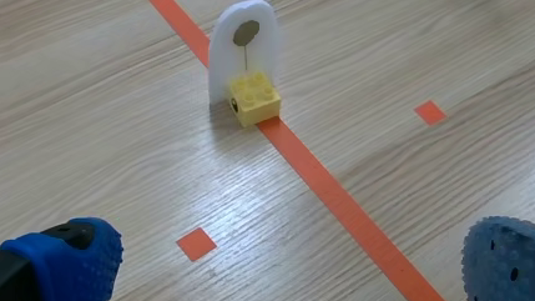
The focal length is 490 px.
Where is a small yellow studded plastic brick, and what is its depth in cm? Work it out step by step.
Position in the image: (256, 100)
Edges: (246, 75), (262, 120)
Apparent size = sqrt((262 - 246)**2 + (120 - 75)**2) = 48 px
Real size ~ 3.6 cm
Distance = focal length * real size / apparent size = 490 * 3.6 / 48 = 36.8 cm
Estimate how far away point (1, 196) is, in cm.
35.5
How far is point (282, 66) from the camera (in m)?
0.416
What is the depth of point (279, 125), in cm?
38.7
